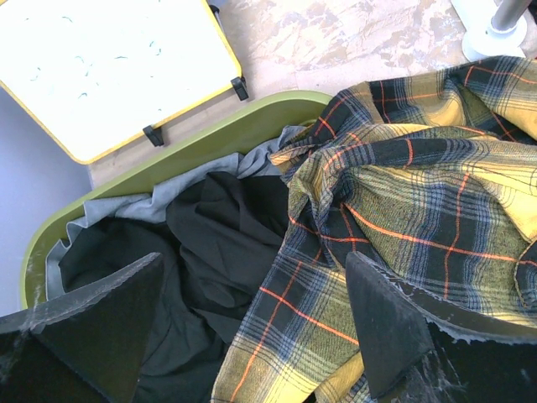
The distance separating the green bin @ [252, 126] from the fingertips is 17.9 cm.
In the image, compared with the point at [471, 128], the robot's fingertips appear lower.
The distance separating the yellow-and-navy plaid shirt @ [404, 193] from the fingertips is 10.1 cm.
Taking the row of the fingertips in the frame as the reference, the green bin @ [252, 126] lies above it.
